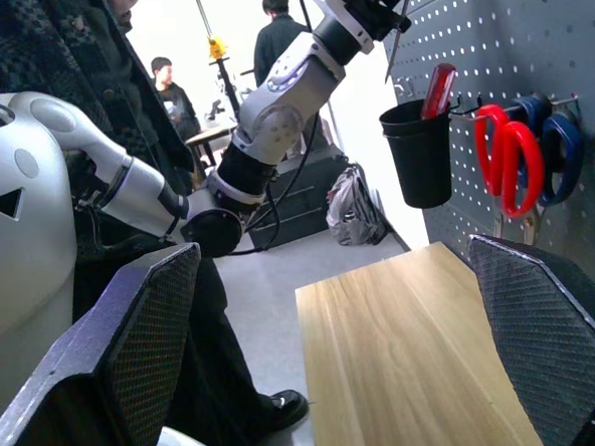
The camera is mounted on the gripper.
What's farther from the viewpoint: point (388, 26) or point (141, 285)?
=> point (388, 26)
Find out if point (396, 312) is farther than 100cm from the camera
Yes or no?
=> no
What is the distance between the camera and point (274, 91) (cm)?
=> 36.1cm
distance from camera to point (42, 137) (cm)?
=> 27.1cm
